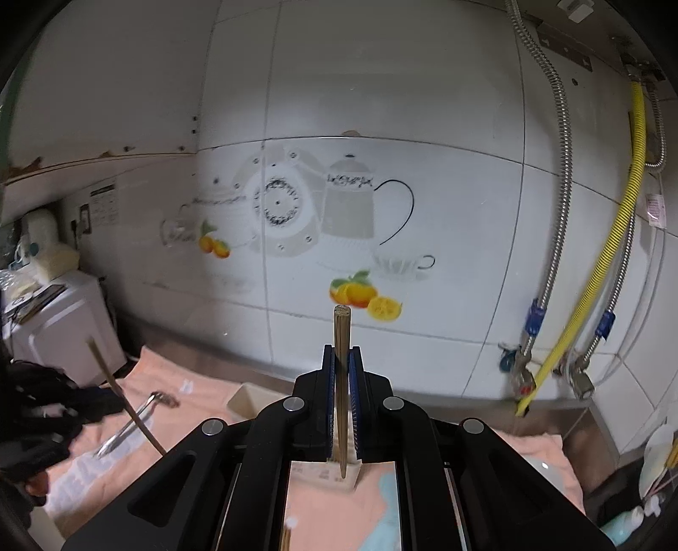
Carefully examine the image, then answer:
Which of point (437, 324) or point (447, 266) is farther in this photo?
point (437, 324)

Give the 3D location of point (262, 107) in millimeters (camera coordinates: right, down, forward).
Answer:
(-101, -241, 275)

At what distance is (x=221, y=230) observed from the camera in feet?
1.184

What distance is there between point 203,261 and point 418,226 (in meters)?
0.336

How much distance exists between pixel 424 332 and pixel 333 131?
11.37 inches

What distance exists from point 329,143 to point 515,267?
27.9 centimetres

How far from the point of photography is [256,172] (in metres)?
0.314

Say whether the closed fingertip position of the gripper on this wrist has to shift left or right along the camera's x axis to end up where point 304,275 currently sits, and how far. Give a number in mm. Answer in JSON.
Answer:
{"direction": "left", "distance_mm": 47}

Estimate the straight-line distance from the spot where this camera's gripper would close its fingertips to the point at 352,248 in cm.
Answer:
21.4

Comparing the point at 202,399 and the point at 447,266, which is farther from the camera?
the point at 202,399

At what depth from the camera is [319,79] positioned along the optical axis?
247 mm

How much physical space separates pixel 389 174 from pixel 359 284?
0.476 ft

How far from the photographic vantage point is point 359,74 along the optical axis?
0.769 feet

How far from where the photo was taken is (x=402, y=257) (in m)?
0.313

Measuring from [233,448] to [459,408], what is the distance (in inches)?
15.73

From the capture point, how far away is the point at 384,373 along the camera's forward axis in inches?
15.30

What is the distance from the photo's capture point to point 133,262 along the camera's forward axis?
1.470 feet

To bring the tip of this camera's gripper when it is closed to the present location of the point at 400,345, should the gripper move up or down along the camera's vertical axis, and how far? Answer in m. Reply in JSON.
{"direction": "down", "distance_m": 0.045}

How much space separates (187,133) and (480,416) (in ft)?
2.100

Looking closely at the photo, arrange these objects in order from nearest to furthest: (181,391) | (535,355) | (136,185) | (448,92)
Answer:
1. (448,92)
2. (535,355)
3. (136,185)
4. (181,391)

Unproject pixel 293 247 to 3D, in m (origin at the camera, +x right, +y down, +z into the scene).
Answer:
(-0.059, -0.055, 0.343)

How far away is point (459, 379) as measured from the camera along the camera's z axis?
36.1 cm

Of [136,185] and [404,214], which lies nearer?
[404,214]

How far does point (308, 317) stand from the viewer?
0.382 m

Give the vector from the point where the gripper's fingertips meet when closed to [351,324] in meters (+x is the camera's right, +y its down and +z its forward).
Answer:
(0.018, 0.015, 0.238)

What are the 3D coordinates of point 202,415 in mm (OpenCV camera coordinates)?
(-267, 249, 419)

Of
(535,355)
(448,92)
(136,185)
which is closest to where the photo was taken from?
(448,92)
